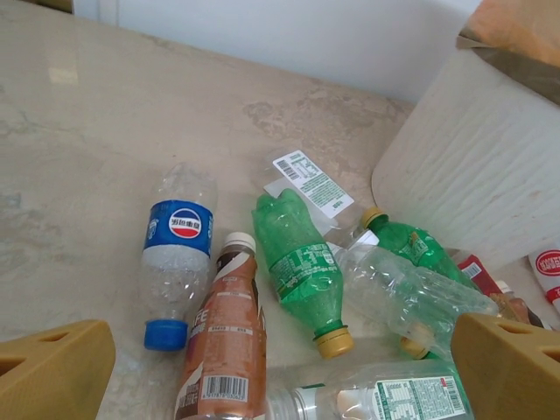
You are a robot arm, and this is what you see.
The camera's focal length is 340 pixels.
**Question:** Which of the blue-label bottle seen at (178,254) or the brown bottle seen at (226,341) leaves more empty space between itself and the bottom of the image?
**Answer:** The blue-label bottle

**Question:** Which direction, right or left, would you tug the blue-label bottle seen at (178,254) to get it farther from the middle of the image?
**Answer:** Left

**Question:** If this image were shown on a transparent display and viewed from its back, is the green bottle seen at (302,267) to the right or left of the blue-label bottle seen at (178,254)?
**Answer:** Left

